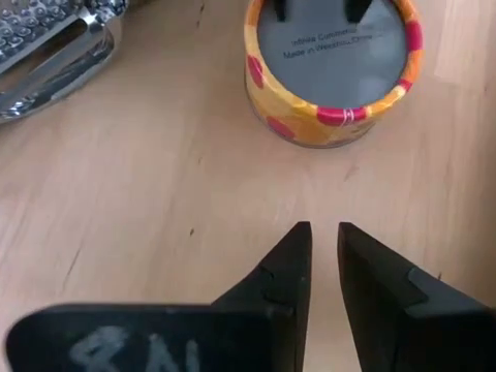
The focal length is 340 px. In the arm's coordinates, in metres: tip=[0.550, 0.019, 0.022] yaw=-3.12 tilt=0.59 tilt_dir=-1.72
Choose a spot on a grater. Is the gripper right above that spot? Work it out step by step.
Grater: pixel (39, 42)
Spot straight below the gripper: (310, 246)
Error right in the image ≈ -0.103 m
Error up in the image ≈ 0.071 m
Image right, in the arm's axes = (cos(yaw), sin(yaw)) = (cos(-3.12), sin(-3.12)) = (-1.000, -0.022)
Image up, in the arm's axes = (-sin(yaw), cos(yaw)) = (0.022, -1.000)
Move = error right × image right + error up × image up = -0.103 × (-1.000, -0.022) + 0.071 × (0.022, -1.000) = (0.105, -0.069) m
Goal = tip + move = (0.550, 0.019) + (0.105, -0.069) = (0.655, -0.050) m
Distance to move = √(0.105² + (-0.069)²) = 0.126 m
Lined up (within 0.02 m)? 0.126 ≥ 0.02, so no
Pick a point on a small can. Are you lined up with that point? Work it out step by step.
Small can: pixel (333, 68)
Spot straight below the gripper: (310, 246)
Error right in the image ≈ 0.000 m
Error up in the image ≈ 0.053 m
Image right, in the arm's axes = (cos(yaw), sin(yaw)) = (cos(-3.12), sin(-3.12)) = (-1.000, -0.022)
Image up, in the arm's axes = (-sin(yaw), cos(yaw)) = (0.022, -1.000)
Move = error right × image right + error up × image up = 0.000 × (-1.000, -0.022) + 0.053 × (0.022, -1.000) = (0.001, -0.053) m
Goal = tip + move = (0.550, 0.019) + (0.001, -0.053) = (0.551, -0.034) m
Distance to move = √(0.001² + (-0.053)²) = 0.053 m
Lined up (within 0.02 m)? 0.053 ≥ 0.02, so no
